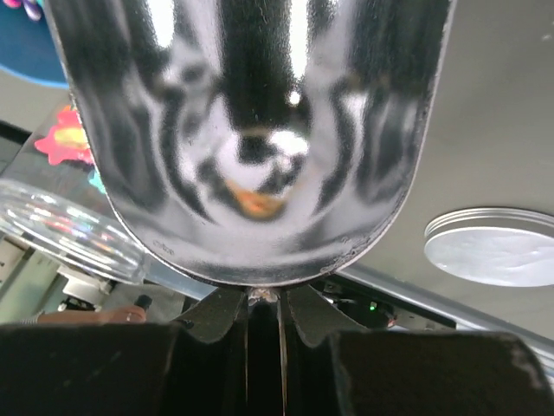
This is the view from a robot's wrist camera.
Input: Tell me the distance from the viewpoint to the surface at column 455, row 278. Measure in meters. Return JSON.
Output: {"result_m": 0.284}
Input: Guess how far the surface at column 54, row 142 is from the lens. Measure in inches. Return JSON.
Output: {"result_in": 6.8}
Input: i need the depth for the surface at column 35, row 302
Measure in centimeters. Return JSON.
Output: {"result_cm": 277.4}
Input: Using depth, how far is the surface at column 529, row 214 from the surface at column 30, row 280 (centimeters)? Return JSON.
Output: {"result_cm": 345.1}
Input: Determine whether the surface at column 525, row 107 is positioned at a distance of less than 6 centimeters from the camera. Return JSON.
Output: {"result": false}
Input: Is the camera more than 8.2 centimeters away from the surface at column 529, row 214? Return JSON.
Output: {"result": true}
